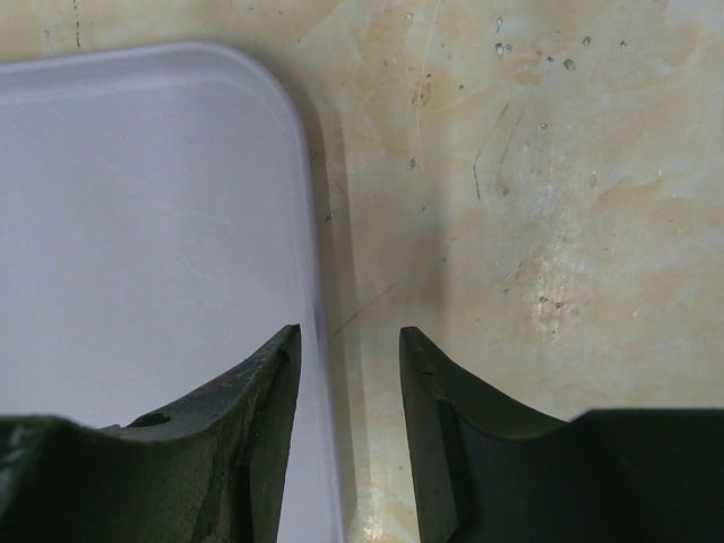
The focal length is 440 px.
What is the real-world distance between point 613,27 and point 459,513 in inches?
5.35

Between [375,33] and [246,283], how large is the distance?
95 mm

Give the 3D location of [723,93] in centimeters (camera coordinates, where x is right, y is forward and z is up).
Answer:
(10.4, 12.7, 5.2)

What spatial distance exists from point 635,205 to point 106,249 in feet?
0.612

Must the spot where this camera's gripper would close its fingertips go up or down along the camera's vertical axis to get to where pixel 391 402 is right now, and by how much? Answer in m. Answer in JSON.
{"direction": "down", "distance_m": 0.028}

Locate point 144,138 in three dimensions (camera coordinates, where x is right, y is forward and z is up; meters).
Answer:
(-0.077, 0.155, 0.048)

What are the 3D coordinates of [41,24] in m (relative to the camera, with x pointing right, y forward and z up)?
(-0.111, 0.152, 0.087)

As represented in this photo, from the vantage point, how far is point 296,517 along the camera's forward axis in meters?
0.187

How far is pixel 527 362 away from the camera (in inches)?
6.15

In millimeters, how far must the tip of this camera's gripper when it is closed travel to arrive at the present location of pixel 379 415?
42

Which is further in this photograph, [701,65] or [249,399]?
[701,65]

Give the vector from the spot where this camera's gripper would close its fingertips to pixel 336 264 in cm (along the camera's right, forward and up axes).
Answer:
(-0.5, 0.8, 2.4)

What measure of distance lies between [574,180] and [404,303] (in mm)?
68

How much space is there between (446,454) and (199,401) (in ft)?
0.155

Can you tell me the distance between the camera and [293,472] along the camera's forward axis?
18.2 centimetres

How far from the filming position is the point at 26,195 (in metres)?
0.168

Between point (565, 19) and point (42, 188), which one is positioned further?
point (42, 188)

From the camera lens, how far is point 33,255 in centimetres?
17.4

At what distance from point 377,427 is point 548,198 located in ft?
0.341

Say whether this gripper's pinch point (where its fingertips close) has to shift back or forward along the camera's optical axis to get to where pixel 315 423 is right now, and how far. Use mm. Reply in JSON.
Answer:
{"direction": "forward", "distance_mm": 25}

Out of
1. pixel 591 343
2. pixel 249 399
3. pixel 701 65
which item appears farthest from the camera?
pixel 591 343

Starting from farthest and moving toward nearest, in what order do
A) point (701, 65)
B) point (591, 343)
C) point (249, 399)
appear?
point (591, 343) → point (701, 65) → point (249, 399)

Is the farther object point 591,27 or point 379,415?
point 379,415

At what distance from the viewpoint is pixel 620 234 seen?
141 mm

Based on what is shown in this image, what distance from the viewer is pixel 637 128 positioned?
132 millimetres

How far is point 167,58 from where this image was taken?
0.480 ft

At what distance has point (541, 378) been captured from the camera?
157 millimetres
